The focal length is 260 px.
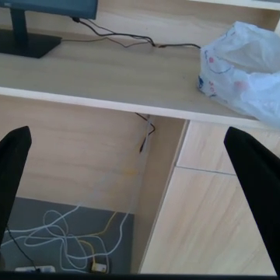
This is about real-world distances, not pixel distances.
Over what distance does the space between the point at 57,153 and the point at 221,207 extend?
0.774m

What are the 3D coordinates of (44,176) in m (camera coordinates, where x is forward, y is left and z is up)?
(1.254, 0.478, -0.189)

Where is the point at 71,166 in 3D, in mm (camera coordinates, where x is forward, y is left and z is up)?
(1212, 329, -128)

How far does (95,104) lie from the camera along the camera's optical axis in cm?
50.5

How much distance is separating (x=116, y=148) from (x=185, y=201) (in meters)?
0.541

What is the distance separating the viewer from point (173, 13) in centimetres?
83.8

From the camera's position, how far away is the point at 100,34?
0.865 m

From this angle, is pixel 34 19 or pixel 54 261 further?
pixel 54 261

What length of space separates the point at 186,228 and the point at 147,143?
0.462 meters

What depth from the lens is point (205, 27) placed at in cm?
87.0

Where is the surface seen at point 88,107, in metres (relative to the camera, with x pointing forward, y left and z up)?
(1.025, 0.207, 0.127)

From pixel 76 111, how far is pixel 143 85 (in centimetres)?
51.8

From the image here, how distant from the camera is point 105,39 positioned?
2.811 feet

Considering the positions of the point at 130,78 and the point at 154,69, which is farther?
the point at 154,69

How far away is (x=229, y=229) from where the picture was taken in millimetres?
726

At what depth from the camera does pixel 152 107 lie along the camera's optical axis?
1.678ft

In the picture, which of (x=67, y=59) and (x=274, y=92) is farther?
(x=67, y=59)

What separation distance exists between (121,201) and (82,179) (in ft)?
0.818

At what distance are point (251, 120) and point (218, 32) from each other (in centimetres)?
47.7

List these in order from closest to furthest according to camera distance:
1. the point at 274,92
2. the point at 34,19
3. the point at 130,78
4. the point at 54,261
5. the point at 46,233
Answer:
1. the point at 274,92
2. the point at 130,78
3. the point at 34,19
4. the point at 54,261
5. the point at 46,233

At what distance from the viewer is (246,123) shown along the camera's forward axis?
0.527 meters

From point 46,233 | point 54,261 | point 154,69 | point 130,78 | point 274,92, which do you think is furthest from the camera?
point 46,233

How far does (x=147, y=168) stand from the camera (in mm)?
1103
